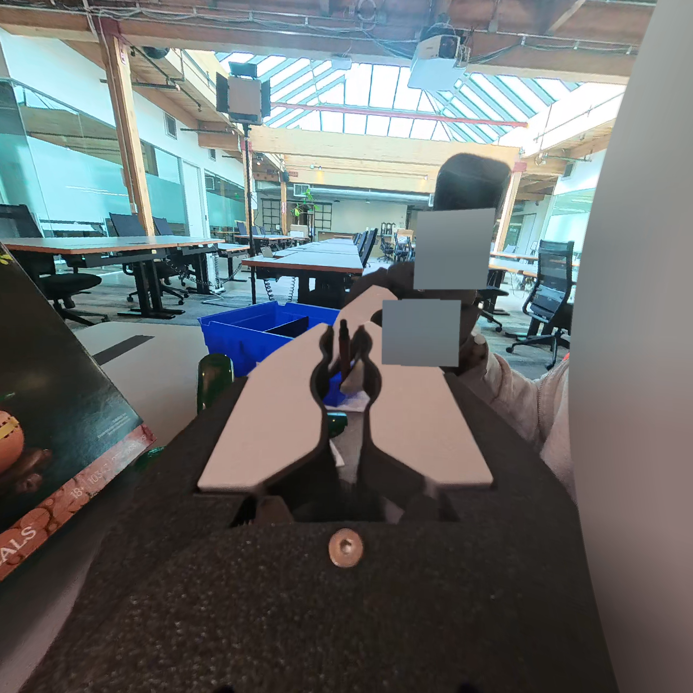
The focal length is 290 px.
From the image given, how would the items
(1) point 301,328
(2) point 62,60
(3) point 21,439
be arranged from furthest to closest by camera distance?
(2) point 62,60 → (1) point 301,328 → (3) point 21,439

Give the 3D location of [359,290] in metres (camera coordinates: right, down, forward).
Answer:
(0.010, -0.043, 0.219)

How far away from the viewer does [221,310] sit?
3522 mm

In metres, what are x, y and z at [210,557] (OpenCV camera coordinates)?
(-0.023, 0.035, 0.049)

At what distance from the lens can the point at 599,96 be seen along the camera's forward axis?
172.89 inches

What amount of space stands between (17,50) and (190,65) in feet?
7.068

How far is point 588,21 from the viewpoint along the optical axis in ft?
10.426

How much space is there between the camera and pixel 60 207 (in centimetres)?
435.3

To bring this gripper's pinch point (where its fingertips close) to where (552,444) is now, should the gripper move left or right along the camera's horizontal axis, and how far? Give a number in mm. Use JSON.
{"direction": "right", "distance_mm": 235}

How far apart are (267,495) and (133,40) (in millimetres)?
5451

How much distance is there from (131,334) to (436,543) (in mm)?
855

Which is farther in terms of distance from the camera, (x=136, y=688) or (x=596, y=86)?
(x=596, y=86)

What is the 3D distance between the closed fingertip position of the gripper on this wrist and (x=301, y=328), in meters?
0.505

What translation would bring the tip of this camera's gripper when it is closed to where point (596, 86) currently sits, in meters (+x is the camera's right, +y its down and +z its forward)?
(3.743, -3.886, 4.216)

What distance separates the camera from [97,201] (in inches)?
191.06

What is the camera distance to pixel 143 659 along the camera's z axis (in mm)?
39

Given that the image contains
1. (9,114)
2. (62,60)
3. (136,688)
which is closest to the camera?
(136,688)

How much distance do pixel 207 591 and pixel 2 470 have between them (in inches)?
10.73

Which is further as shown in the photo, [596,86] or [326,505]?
[596,86]

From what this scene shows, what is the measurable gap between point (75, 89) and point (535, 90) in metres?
7.206

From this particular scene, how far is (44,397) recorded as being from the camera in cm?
23.8

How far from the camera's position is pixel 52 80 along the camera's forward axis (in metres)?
3.972

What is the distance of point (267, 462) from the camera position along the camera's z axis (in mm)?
68

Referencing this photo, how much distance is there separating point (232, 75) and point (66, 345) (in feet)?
7.688

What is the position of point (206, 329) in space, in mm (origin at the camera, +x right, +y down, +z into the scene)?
(-242, -29, 504)

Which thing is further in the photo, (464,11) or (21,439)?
(464,11)

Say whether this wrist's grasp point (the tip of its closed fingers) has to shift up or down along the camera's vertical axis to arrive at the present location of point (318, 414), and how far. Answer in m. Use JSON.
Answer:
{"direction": "down", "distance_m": 0.028}
